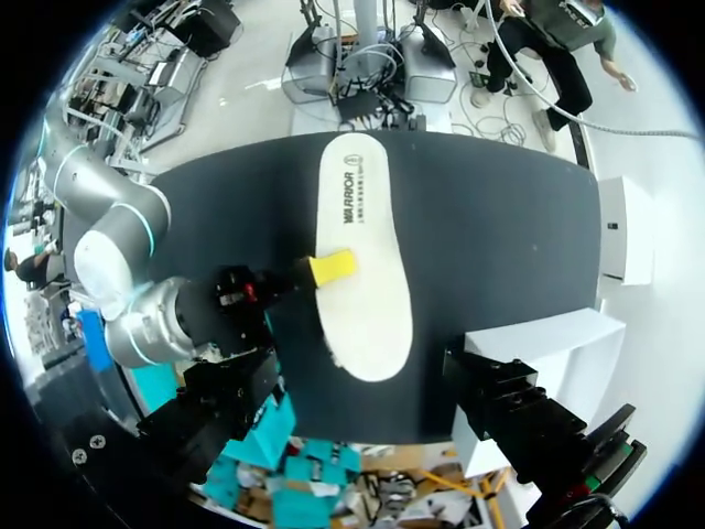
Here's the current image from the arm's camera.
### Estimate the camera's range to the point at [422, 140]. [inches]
Its depth is about 14.1 in.

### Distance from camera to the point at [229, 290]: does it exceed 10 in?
No.

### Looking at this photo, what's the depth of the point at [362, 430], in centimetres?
Looks like 45.2 cm.

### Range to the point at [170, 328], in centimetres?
It's 17.2 cm away.

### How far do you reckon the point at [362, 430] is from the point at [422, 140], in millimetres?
That's roughly 619 mm.

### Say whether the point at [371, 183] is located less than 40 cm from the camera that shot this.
Yes.

